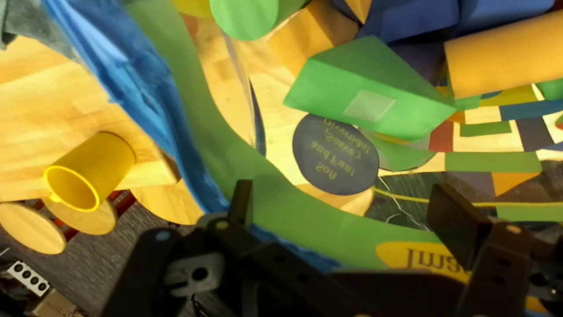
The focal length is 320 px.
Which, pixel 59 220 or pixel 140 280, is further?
pixel 59 220

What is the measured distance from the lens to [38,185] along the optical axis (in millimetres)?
725

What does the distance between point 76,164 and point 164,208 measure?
78.7cm

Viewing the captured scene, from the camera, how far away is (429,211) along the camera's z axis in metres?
0.160

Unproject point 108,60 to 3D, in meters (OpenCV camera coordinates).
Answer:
(-0.077, -0.044, 0.144)

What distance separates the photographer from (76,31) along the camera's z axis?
140 mm

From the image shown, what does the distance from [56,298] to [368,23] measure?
199.78 inches

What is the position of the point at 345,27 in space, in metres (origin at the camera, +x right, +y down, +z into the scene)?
(0.048, -0.098, 0.242)

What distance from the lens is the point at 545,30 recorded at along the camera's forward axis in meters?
0.184

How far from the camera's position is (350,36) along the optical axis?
0.796 ft

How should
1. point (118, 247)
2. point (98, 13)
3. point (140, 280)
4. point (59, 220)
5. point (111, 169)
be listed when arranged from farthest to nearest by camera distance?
1. point (118, 247)
2. point (59, 220)
3. point (111, 169)
4. point (98, 13)
5. point (140, 280)

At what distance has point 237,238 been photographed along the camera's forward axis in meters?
0.106

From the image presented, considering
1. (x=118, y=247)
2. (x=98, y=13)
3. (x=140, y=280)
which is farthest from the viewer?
(x=118, y=247)

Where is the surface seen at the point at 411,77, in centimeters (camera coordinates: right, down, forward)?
(8.6, -5.4, 21.5)

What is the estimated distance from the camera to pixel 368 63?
21.2cm

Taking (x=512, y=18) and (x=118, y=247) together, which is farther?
(x=118, y=247)

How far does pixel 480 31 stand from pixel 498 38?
0.021 m

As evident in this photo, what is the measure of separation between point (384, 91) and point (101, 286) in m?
4.362

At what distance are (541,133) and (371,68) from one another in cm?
11.6

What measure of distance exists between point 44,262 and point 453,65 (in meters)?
4.688

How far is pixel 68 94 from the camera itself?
520 millimetres

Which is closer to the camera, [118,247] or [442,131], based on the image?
[442,131]

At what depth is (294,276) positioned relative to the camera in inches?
3.27
